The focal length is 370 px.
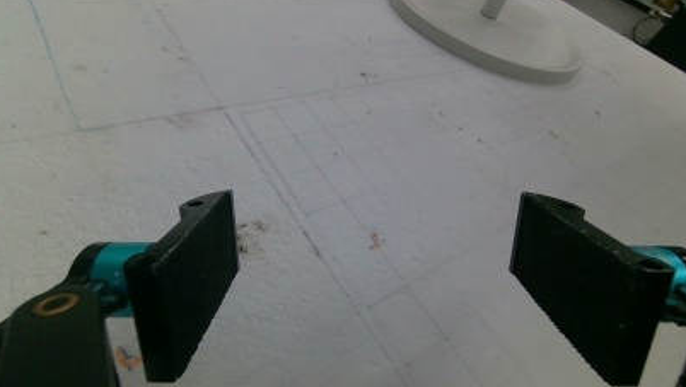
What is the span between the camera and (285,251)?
0.150 m

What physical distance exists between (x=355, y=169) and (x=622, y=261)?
0.450 feet

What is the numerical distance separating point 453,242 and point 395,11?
0.905ft

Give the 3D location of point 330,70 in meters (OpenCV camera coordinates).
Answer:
(-0.009, -0.084, 0.255)

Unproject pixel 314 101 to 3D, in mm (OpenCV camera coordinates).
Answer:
(-17, -56, 226)

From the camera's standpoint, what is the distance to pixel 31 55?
0.609 feet

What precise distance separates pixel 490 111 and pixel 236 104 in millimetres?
186

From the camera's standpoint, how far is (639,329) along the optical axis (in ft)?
0.217

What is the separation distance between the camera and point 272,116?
0.673 ft

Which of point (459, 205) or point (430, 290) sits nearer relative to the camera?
point (430, 290)

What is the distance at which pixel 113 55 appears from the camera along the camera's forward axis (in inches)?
8.01

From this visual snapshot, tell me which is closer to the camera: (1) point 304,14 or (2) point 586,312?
(2) point 586,312

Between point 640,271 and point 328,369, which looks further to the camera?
point 328,369

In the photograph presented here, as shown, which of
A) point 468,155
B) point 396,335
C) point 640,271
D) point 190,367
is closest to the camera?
point 640,271

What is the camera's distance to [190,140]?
0.177m

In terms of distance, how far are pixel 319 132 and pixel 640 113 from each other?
34.5cm

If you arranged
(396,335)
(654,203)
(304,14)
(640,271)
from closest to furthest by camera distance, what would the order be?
1. (640,271)
2. (396,335)
3. (654,203)
4. (304,14)

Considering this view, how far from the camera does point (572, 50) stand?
15.35 inches

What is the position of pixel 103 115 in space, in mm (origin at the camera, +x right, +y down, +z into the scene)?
(-113, -37, 172)

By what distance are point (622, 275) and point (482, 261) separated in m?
0.111

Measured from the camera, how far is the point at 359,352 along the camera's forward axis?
0.130m

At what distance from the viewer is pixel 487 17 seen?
38.1 centimetres

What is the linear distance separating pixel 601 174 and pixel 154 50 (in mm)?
307
